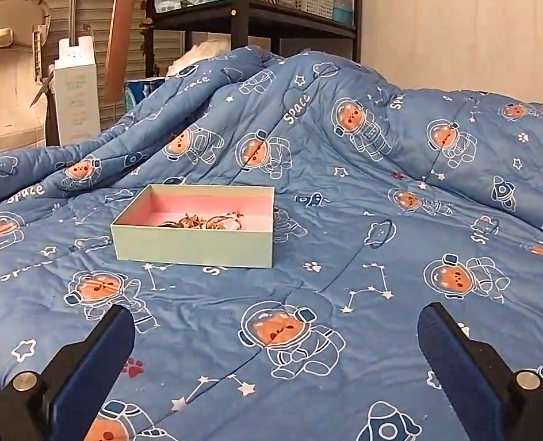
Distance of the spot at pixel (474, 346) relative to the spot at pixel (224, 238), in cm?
34.3
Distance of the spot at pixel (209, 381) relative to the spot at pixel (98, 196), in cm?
45.1
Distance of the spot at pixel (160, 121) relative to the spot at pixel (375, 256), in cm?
47.3
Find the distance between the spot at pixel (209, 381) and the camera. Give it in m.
0.257
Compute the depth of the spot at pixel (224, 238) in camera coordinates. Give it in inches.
15.9
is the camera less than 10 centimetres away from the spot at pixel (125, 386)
No.
